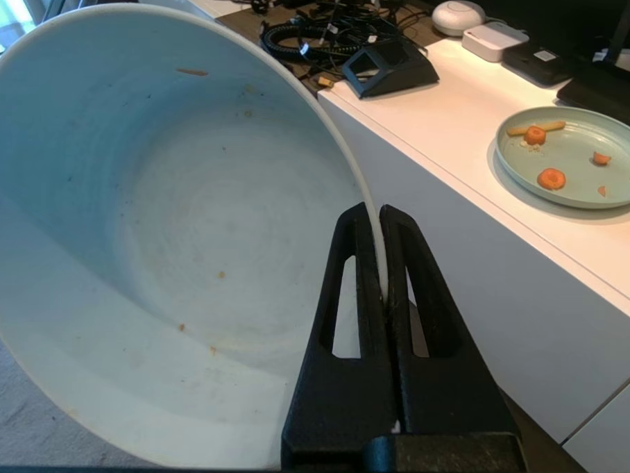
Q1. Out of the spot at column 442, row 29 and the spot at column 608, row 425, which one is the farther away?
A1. The spot at column 442, row 29.

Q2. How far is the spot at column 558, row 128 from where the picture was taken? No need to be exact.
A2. 61 centimetres.

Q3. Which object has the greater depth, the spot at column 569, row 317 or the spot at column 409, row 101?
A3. The spot at column 409, row 101.

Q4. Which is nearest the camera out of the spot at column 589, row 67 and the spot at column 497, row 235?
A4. The spot at column 497, row 235.

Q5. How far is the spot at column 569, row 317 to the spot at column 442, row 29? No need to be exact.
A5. 59 centimetres.

